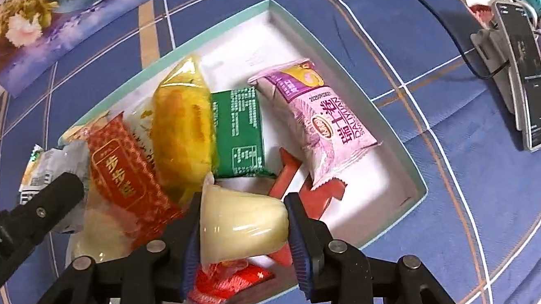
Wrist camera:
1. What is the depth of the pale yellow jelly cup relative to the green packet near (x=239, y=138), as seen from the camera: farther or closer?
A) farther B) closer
B
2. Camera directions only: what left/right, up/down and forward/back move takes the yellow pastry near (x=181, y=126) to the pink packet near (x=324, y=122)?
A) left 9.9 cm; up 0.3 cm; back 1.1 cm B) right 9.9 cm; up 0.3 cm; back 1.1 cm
B
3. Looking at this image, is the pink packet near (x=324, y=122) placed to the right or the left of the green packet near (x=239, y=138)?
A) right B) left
A
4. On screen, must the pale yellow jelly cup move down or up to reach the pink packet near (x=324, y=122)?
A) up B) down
A
